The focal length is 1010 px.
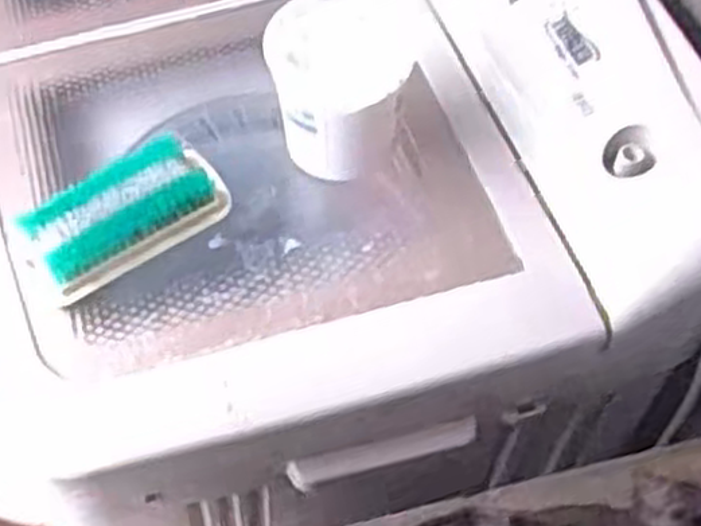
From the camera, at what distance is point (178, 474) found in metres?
0.566

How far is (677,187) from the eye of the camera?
0.597 m

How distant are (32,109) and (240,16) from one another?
17.0 centimetres

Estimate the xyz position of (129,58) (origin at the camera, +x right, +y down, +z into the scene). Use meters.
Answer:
(-0.166, -0.154, 0.745)

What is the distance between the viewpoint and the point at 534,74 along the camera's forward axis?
2.191ft

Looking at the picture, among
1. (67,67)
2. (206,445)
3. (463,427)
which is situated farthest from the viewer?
(67,67)

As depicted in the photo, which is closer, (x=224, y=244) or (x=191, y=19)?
(x=224, y=244)

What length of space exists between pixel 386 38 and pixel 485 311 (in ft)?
0.602

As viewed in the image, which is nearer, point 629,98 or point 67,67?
point 629,98

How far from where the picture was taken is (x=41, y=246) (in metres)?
0.605

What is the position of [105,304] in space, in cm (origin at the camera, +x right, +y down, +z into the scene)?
(-14.9, 2.6, 60.3)

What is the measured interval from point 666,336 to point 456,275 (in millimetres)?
131

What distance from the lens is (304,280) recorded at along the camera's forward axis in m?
0.611

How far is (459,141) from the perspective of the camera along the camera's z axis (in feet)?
2.115

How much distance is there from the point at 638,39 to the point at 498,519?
302mm

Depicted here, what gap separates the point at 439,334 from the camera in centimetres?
58.5

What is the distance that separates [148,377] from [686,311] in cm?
31.5

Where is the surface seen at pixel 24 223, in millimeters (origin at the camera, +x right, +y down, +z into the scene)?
(-200, -24, 605)

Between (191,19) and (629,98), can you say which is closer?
(629,98)

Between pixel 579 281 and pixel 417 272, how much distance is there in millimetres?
93

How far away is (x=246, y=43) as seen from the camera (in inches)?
29.95

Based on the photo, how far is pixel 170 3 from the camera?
74.5cm

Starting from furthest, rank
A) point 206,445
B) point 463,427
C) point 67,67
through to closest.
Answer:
1. point 67,67
2. point 463,427
3. point 206,445
